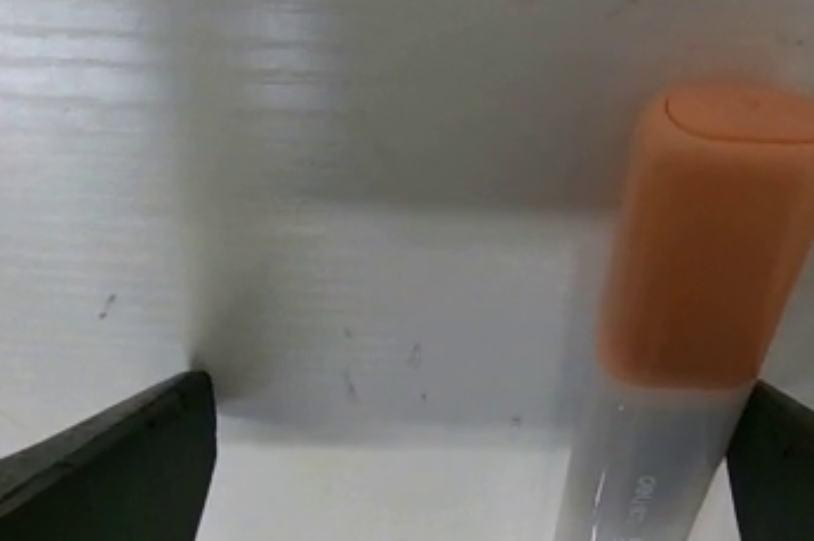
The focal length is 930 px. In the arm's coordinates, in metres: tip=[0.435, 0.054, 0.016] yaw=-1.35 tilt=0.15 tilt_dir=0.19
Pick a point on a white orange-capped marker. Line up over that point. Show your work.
White orange-capped marker: at (699, 354)
Going straight down, the gripper lands at: (467, 393)
Offset right in the image ≈ 0.032 m
Offset up in the image ≈ 0.025 m
Image right, in the arm's axes = (cos(yaw), sin(yaw)) = (cos(-1.35), sin(-1.35)) = (0.219, -0.976)
Image up, in the arm's axes = (-sin(yaw), cos(yaw)) = (0.976, 0.219)
Move = offset right × image right + offset up × image up = 0.032 × (0.219, -0.976) + 0.025 × (0.976, 0.219) = (0.031, -0.026) m
New position = tip + move = (0.435, 0.054) + (0.031, -0.026) = (0.466, 0.028) m
Distance to move = √(0.031² + (-0.026)²) = 0.040 m
Lined up already (within 0.02 m)? 0.040 ≥ 0.02, so no
